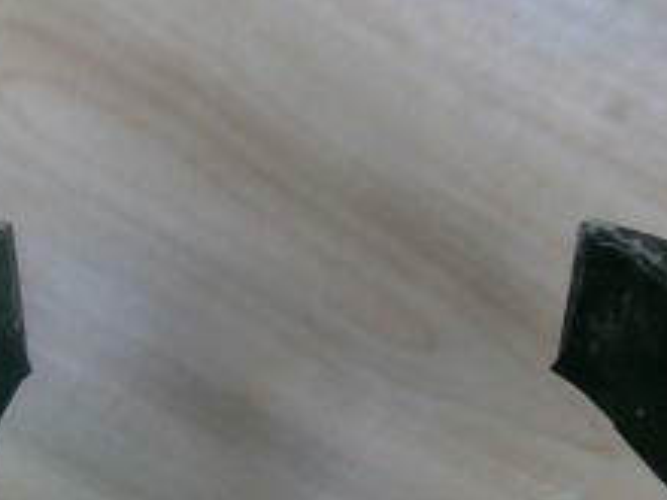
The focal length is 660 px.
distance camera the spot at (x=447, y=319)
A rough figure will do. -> 143 millimetres.
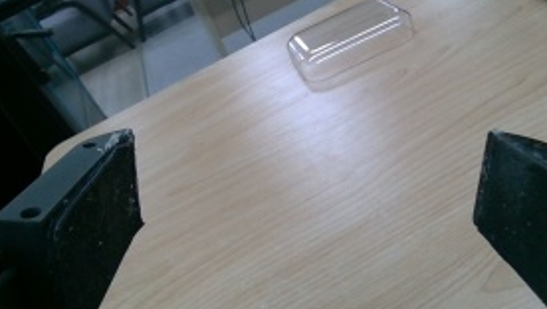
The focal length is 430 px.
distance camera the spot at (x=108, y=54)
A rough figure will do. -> 3110 millimetres.
